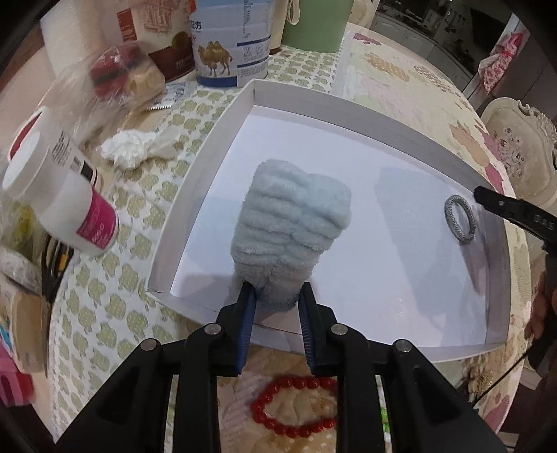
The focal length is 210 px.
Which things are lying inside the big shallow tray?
A folded grey cloth and a small dark ring-shaped band
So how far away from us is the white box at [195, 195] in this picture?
14.1cm.
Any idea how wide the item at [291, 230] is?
4.1cm.
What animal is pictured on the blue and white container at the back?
A camel
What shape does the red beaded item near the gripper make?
The red beads form a rounded loop.
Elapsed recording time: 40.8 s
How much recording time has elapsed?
The elapsed recording time is 40.8 s.
